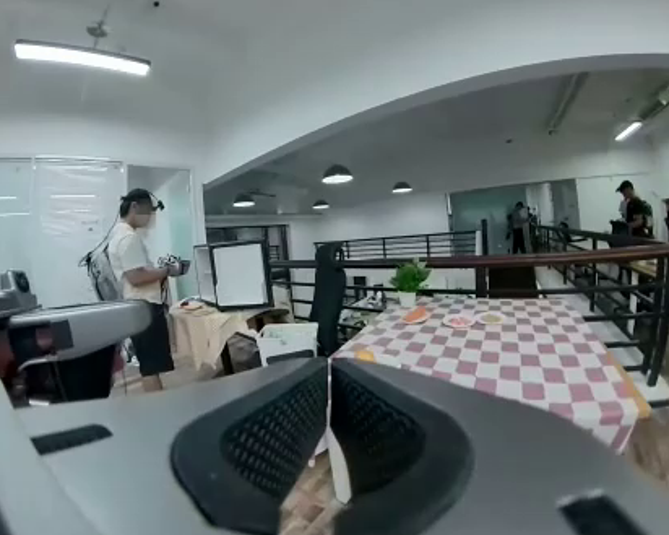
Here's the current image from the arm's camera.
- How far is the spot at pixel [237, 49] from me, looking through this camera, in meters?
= 2.286
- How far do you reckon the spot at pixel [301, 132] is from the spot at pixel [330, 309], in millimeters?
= 1631
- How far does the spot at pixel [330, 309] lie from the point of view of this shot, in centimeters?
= 144.9
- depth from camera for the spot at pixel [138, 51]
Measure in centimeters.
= 179.6
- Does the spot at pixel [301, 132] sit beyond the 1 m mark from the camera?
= yep
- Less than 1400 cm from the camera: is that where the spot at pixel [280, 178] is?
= yep
